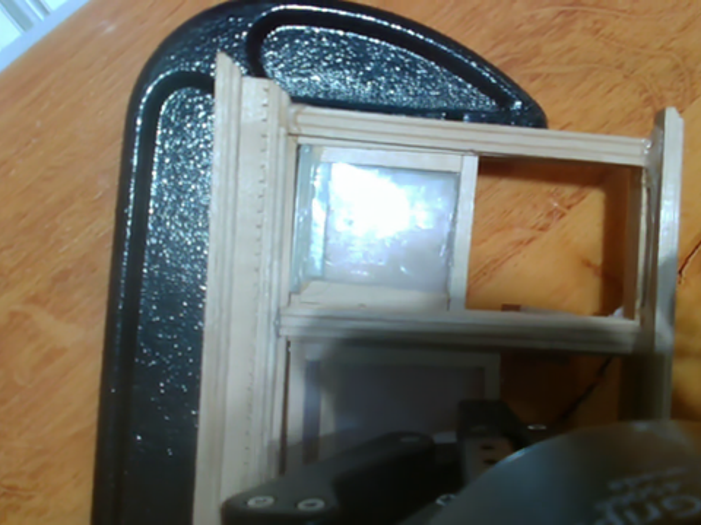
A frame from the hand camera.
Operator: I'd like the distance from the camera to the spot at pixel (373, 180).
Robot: Looks like 8.4 inches.
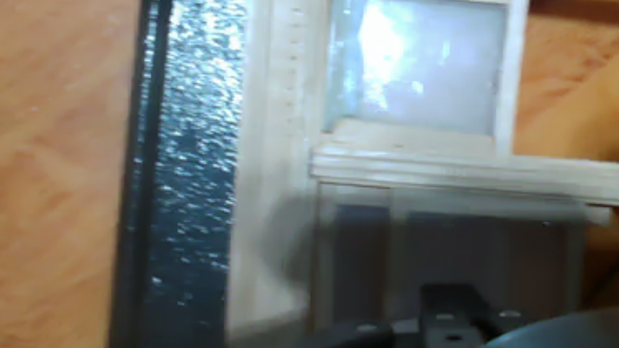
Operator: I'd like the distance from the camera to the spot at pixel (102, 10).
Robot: Looks like 9.6 inches.
